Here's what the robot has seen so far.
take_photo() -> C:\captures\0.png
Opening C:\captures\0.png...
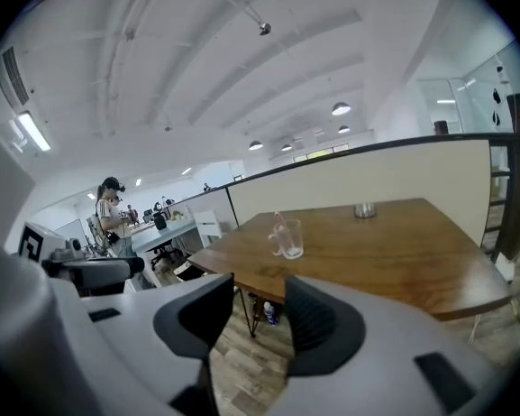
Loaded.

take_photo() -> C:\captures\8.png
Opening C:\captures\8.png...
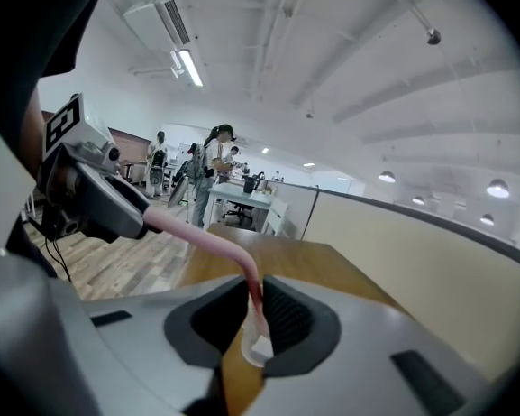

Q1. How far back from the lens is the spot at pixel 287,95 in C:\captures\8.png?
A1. roughly 3.098 metres

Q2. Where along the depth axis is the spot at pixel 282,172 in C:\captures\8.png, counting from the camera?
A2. roughly 5.009 metres

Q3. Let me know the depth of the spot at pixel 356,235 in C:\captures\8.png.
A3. roughly 0.519 metres

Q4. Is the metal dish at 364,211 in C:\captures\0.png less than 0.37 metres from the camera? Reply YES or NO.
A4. NO

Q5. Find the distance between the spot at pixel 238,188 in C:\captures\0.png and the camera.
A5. roughly 1.075 metres

